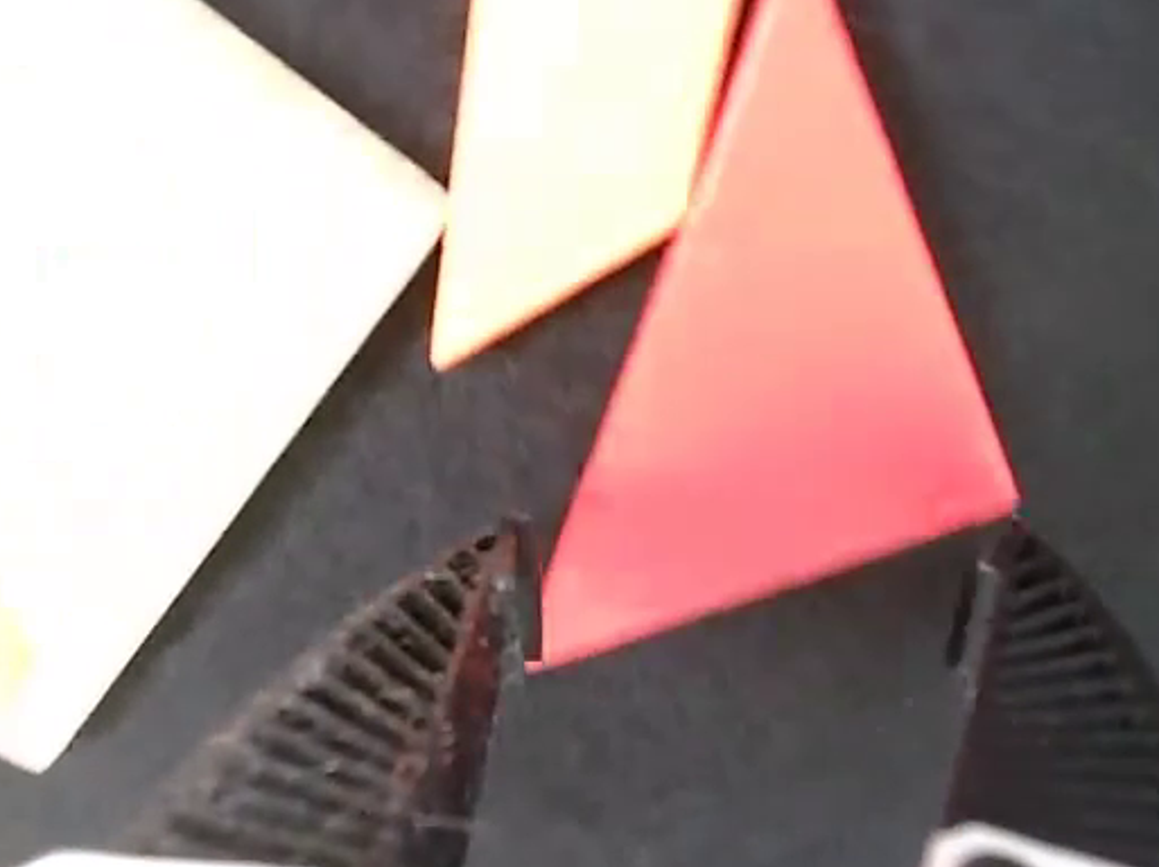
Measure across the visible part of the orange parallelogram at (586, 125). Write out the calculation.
Real span ≈ 2.7 cm
Edge pixels: (456, 110), (703, 139)
Span in pixels = √((703 - 456)² + (139 - 110)²) = 249 px
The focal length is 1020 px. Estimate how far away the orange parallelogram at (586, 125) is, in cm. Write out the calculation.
Depth = focal length × real span / span in pixels = 1020 × 2.7 / 249 = 11.1 cm
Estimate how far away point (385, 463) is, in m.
0.140
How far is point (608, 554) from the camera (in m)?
0.141
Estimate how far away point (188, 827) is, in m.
0.083
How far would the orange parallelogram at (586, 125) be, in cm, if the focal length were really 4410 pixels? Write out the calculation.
Depth = focal length × real span / span in pixels = 4410 × 2.7 / 249 = 47.8 cm
